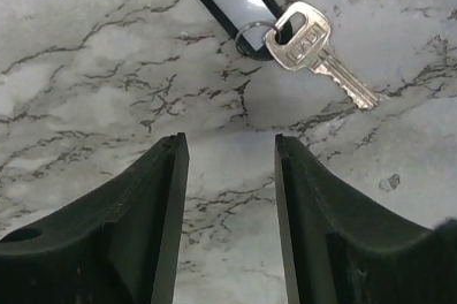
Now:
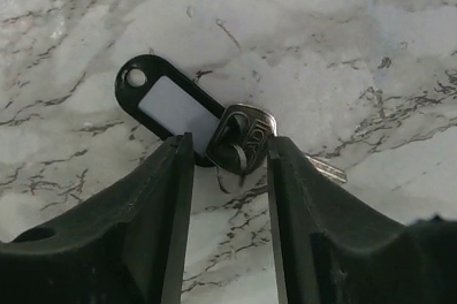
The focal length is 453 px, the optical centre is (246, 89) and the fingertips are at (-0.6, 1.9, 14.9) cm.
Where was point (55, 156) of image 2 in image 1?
[151, 58]
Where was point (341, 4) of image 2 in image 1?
out of view
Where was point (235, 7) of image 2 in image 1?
out of view
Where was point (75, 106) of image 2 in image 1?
[176, 16]
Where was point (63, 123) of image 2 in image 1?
[163, 30]
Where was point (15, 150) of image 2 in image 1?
[119, 48]
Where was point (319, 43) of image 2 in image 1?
out of view
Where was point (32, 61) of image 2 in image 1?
out of view
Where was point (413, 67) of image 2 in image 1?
out of view
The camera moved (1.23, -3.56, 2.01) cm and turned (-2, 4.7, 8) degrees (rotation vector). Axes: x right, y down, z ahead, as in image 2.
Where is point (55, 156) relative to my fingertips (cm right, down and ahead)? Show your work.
In image 1: (151, 58)
Lens distortion: small
Without the rotation = (151, 58) rotated by (2, -4.7, -8) degrees = (107, 58)
Disparity in y = 58 - 156 = -98 px
Pixels from centre = 58 - 89 = -31 px
Depth = (focal length * move down - pixels from centre * move ahead) / disparity = (453 * (-3.56) - (-31) * 2.01) / (-98) = (-1612.68 - (-62.31)) / (-98) = -1550.37 / (-98) = 15.8 cm
Right of the camera = (x - centre x) * depth / focal length = (55 - 246) * 15.8 / 453 = -6.7 cm
Down from the camera = (y - centre y) * depth / focal length = (156 - 89) * 15.8 / 453 = 2.3 cm
Offset = (right, down, depth) - fingertips = (-6.7, 2.3, 15.8) - (-0.6, 1.9, 14.9) = (-6.1, 0.4, 0.9) cm
Between the fingers? no
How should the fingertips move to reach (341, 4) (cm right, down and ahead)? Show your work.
In image 1: out of view, so can't triangulate
Depth ~ 15.2 cm
Right of the camera = (x - centre x) * depth / focal length = (341 - 246) * 15.2 / 453 = 3.2 cm
Down from the camera = (y - centre y) * depth / focal length = (4 - 89) * 15.2 / 453 = -2.9 cm
Offset = (right, down, depth) - fingertips = (3.2, -2.9, 15.2) - (-0.6, 1.9, 14.9) = (3.8, -4.8, 0.3) cm
Between the fingers? no
